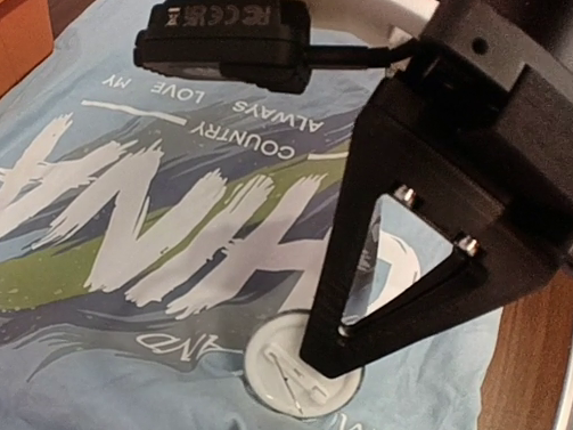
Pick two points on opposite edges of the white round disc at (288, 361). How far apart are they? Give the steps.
Real span: about 3.8 cm
Edge pixels: (257, 330), (336, 410)
Span in the image = sqrt((336 - 257)^2 + (410 - 330)^2) = 112 px
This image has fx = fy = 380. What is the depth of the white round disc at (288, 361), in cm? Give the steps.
Depth = focal length * real span / span in the image = 380 * 3.8 / 112 = 12.9 cm
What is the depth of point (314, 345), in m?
0.117
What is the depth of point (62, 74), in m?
0.287
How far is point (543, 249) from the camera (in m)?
0.072
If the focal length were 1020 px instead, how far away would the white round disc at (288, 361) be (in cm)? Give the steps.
Depth = focal length * real span / span in the image = 1020 * 3.8 / 112 = 34.6 cm
